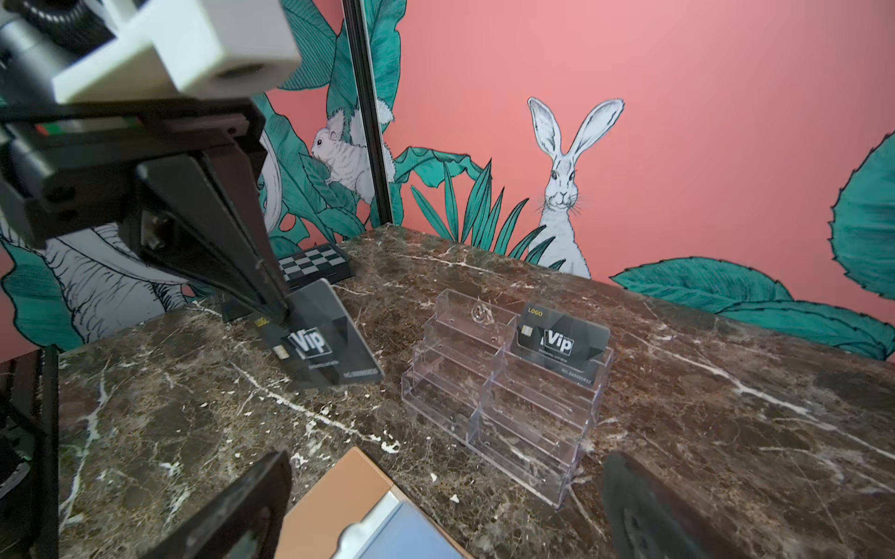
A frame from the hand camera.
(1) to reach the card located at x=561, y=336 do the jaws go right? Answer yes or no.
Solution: Yes
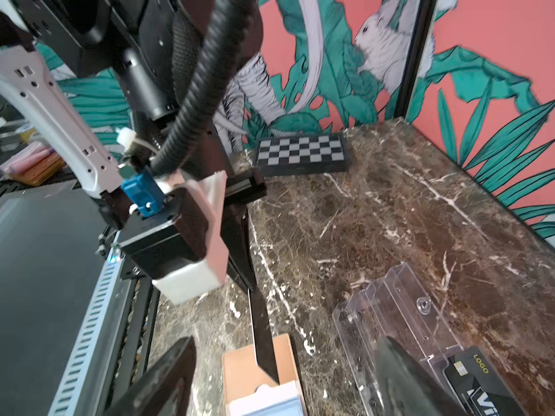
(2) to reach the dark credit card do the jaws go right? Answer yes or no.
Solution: Yes
